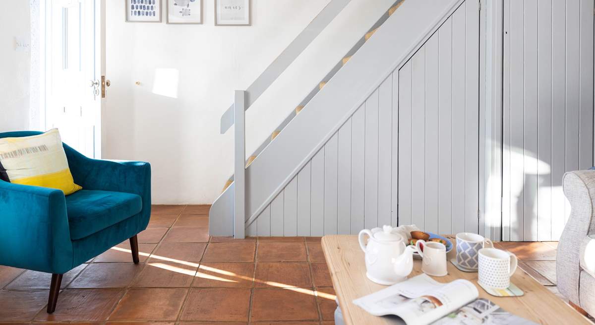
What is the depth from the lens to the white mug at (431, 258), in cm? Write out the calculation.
Edge pixels: (432, 241), (432, 276)
True size across the line of sight: about 10.5 cm
Size in the image = 276 - 241 = 35 px
Focal length: about 460 px
Distance from the camera = focal length * true size / size in the image = 460 * 10.5 / 35 = 138.0 cm
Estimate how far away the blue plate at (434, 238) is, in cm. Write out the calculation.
Edge pixels: (412, 236), (453, 246)
True size across the line of sight: about 14.9 cm
Size in the image = sqrt((453 - 412)^2 + (246 - 236)^2) = 42 px
Distance from the camera = focal length * true size / size in the image = 460 * 14.9 / 42 = 163.2 cm
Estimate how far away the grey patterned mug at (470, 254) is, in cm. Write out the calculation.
Edge pixels: (455, 246), (494, 246)
True size across the line of sight: about 11.8 cm
Size in the image = 494 - 455 = 39 px
Distance from the camera = focal length * true size / size in the image = 460 * 11.8 / 39 = 139.2 cm
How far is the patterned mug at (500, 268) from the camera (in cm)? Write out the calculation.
Edge pixels: (497, 248), (497, 289)
True size across the line of sight: about 11.3 cm
Size in the image = 289 - 248 = 41 px
Distance from the camera = focal length * true size / size in the image = 460 * 11.3 / 41 = 126.8 cm
